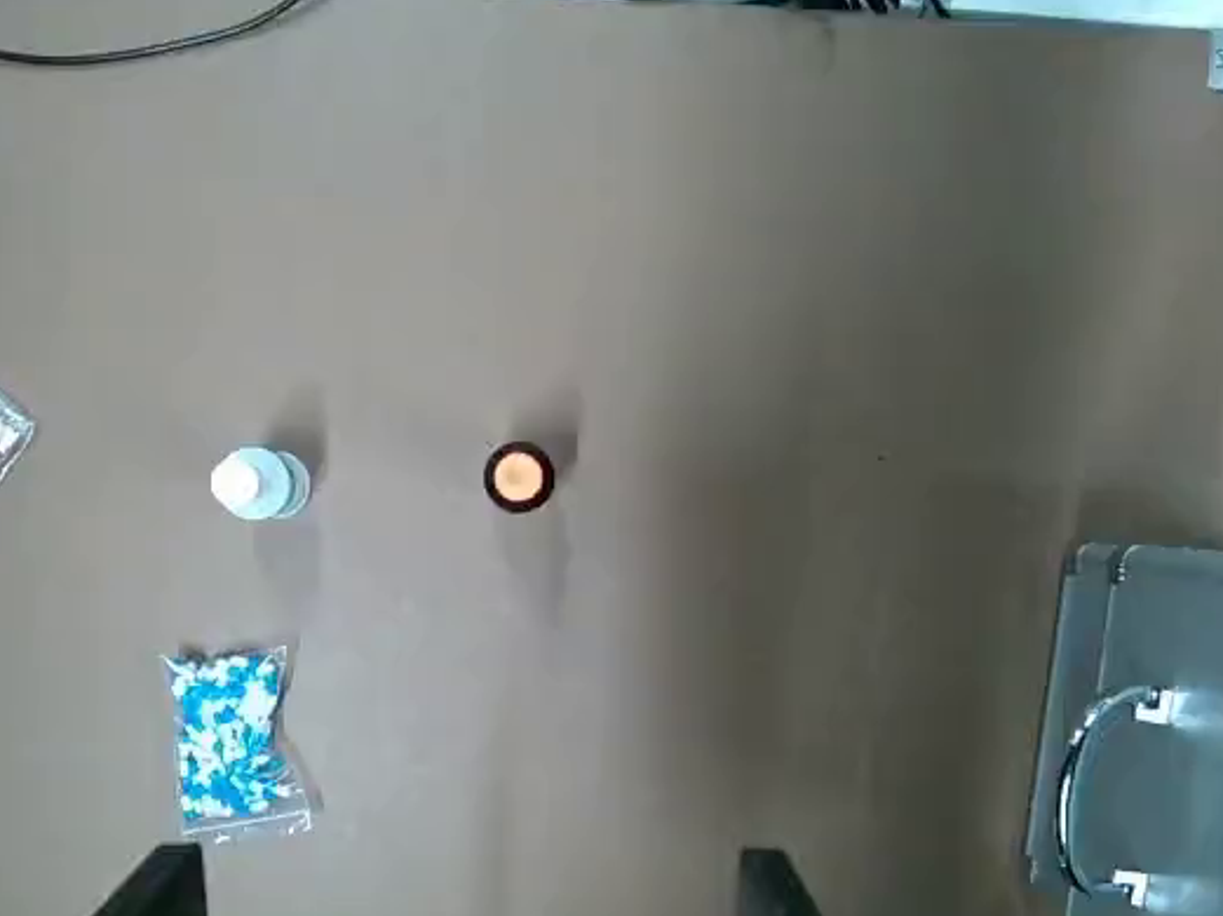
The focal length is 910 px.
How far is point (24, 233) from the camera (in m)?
0.63
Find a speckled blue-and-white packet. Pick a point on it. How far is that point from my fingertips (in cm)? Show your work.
Where the fingertips would meet: at (477, 863), depth ~ 15.6 cm
Speckled blue-and-white packet: at (235, 771), depth ~ 64.9 cm
Ahead = object depth - fingertip depth = 64.9 - 15.6 = 49.3 cm
Right of the fingertips ~ -19.8 cm
Down from the fingertips ~ 9.5 cm
Straight-line distance = sqrt(ahead**2 + right**2 + down**2) = sqrt(49.3**2 + (-19.8)**2 + 9.5**2) = 54.0 cm
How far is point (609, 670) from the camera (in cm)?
65.0
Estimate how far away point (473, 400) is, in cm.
63.6
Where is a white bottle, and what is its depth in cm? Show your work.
Location: (257, 482)
Edges: (261, 447), (261, 520)
Span in the image = 520 - 447 = 73 px
Actual span ~ 4.5 cm
Distance from the camera = focal length * actual span / span in the image = 910 * 4.5 / 73 = 56.1 cm
